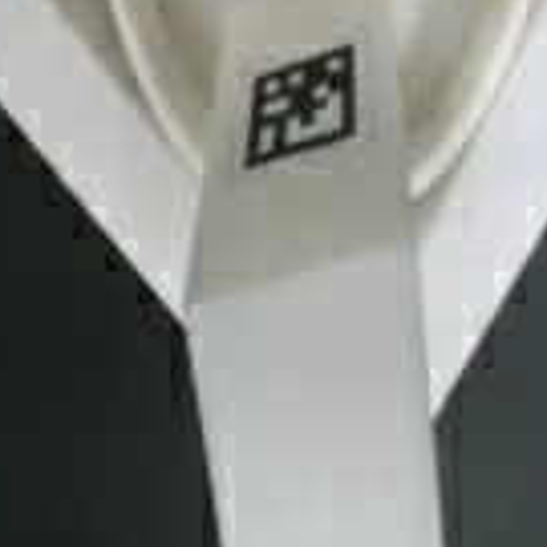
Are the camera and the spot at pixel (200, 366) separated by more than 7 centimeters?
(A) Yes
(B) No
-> A
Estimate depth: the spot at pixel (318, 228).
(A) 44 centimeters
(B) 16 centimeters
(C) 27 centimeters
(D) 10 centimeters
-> D
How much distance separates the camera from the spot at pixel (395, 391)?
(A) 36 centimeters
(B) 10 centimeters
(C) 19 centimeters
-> B
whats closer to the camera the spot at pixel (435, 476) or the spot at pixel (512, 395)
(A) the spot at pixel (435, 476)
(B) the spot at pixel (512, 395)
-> A
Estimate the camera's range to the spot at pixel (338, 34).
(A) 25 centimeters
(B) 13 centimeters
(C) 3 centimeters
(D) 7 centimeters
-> B
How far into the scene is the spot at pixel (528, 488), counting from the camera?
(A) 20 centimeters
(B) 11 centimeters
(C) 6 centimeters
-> A
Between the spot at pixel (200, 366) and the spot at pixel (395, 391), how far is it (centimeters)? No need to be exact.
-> 3 centimeters
